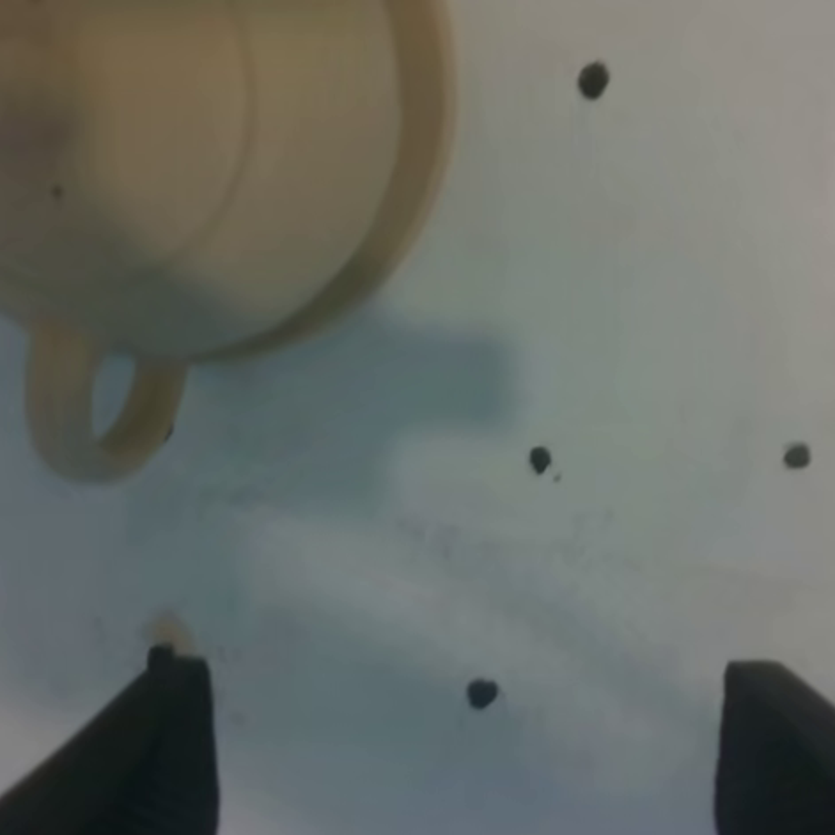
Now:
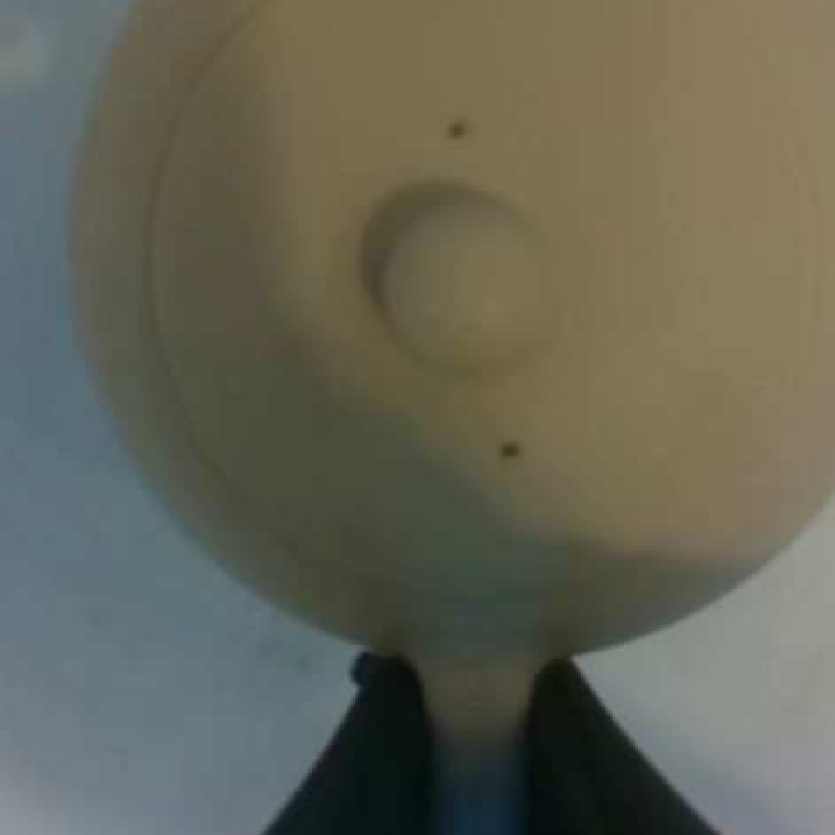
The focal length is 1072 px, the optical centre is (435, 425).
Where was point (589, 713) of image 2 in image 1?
on the gripper
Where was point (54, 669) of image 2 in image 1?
out of view
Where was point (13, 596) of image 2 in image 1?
out of view
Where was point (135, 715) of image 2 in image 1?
out of view
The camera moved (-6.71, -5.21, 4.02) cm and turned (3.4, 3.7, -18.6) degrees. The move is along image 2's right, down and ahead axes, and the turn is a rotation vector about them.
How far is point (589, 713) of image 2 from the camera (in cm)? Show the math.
In image 1: it moves with the camera, so can't triangulate
Depth by eye ≈ 10.5 cm
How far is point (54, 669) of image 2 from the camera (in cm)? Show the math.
In image 1: out of view, so can't triangulate
Depth by eye ≈ 20.9 cm
